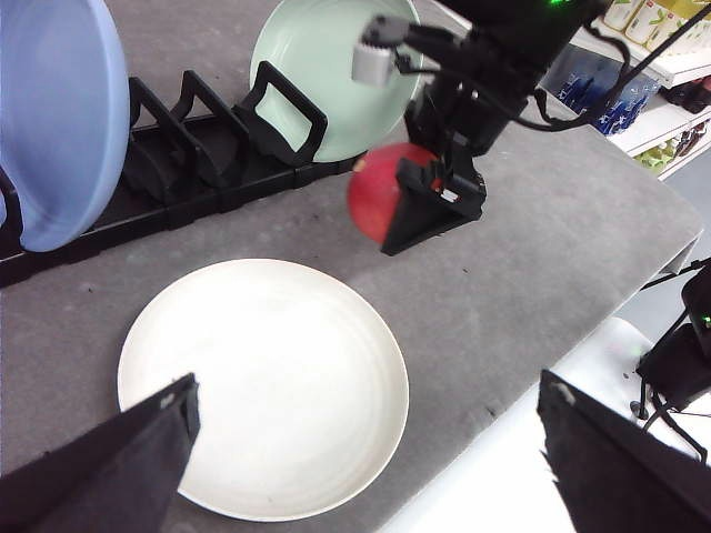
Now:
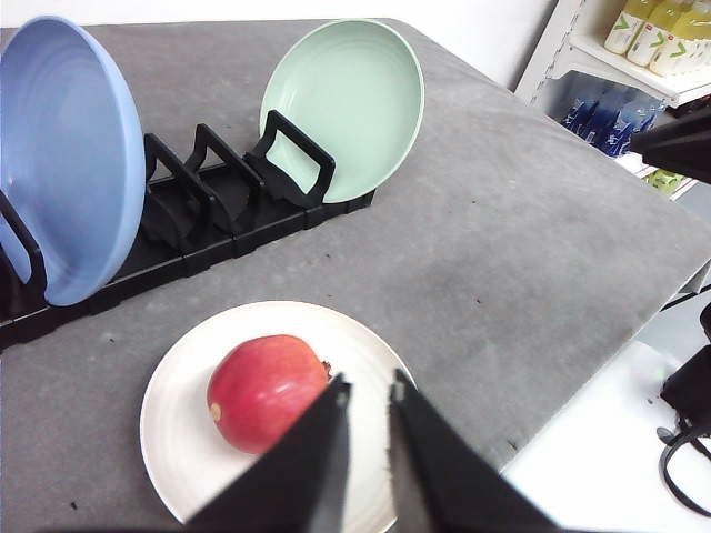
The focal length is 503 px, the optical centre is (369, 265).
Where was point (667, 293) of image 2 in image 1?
[648, 272]
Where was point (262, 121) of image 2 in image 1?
[253, 73]
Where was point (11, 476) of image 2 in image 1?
out of view
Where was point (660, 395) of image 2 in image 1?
[636, 370]
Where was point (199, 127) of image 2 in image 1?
[186, 73]
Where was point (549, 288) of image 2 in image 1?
[535, 261]
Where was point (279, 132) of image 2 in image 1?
[270, 85]
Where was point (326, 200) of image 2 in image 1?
[316, 159]
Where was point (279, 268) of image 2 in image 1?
[265, 226]
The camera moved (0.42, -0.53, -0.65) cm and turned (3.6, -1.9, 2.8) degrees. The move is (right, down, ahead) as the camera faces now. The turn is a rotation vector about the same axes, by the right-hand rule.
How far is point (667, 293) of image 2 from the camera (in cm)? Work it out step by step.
Match in image 1: (648, 272)
Lens distortion: small
With the camera's turn undone = (648, 272) rotated by (-3.6, 1.9, -2.8) degrees = (672, 290)
Disparity in x = 672 - 667 = 5 px, too small to triangulate
Estimated depth ≈ 64.9 cm
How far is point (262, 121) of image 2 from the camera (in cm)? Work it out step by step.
Match in image 1: (253, 73)
Lens distortion: small
With the camera's turn undone = (253, 73) rotated by (-3.6, 1.9, -2.8) degrees = (264, 115)
Disparity in y = 115 - 121 = -6 px, too small to triangulate
Estimated depth ≈ 58.5 cm
